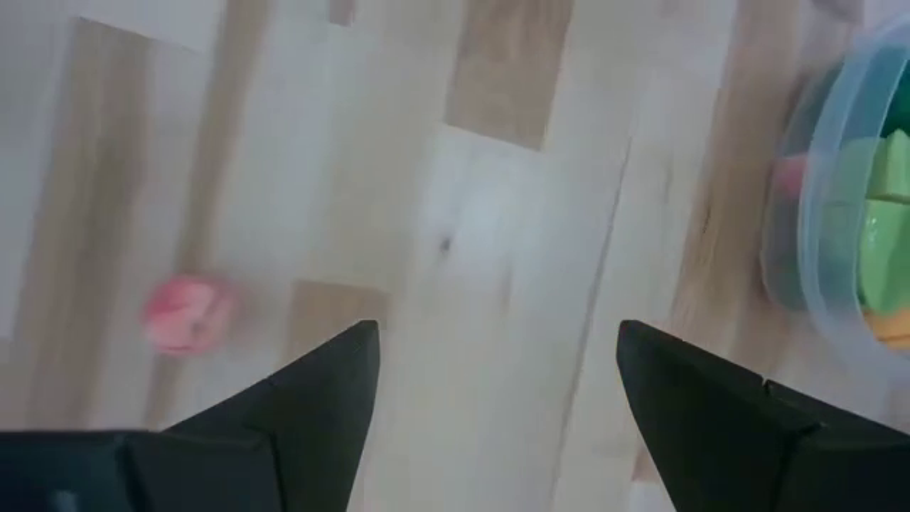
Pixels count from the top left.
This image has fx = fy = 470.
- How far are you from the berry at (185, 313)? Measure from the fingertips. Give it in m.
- around 0.106 m
